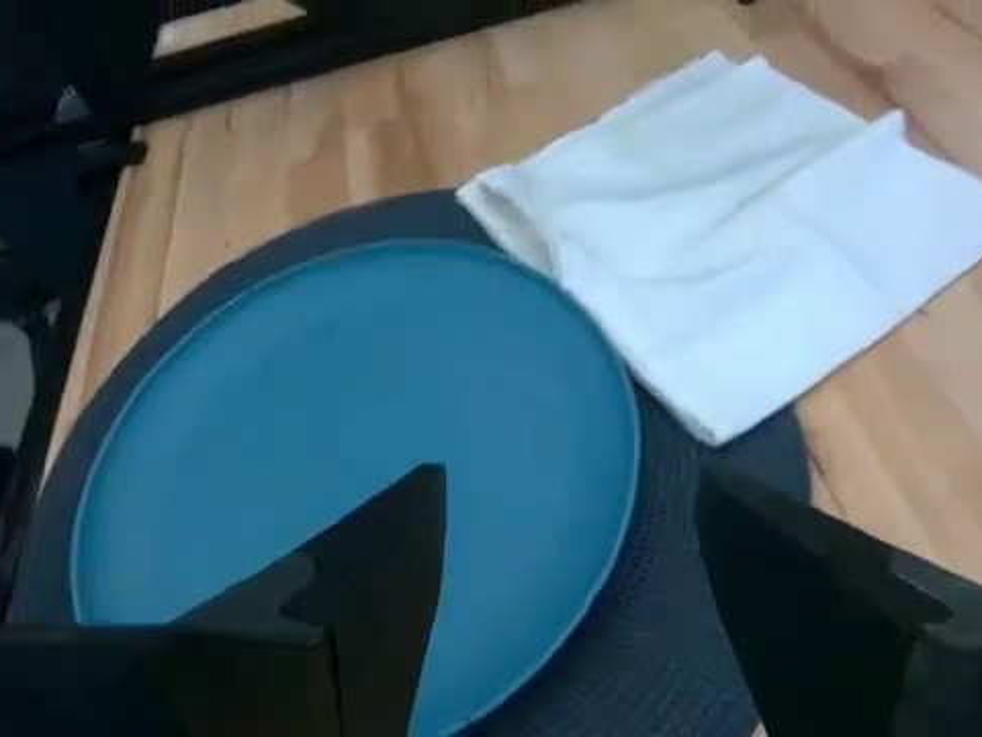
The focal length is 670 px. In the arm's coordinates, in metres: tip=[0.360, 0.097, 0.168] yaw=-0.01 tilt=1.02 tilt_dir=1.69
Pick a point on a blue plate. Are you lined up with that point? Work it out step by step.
Blue plate: pixel (406, 355)
Where the gripper would land if lowered vertically: (629, 701)
Gap right in the picture ~ -0.101 m
Gap up in the picture ~ 0.172 m
Picture right, in the arm's axes = (cos(yaw), sin(yaw)) = (cos(-0.01), sin(-0.01)) = (1.000, -0.010)
Picture up, in the arm's axes = (-sin(yaw), cos(yaw)) = (0.010, 1.000)
Move = gap right * picture right + gap up * picture up = -0.101 * (1.000, -0.010) + 0.172 * (0.010, 1.000) = (-0.099, 0.173) m
Target = tip + move = (0.360, 0.097) + (-0.099, 0.173) = (0.261, 0.270) m
Length of the move = sqrt((-0.099)**2 + 0.173**2) = 0.199 m
Lined up (within 0.02 m)? 0.199 >= 0.02, so no
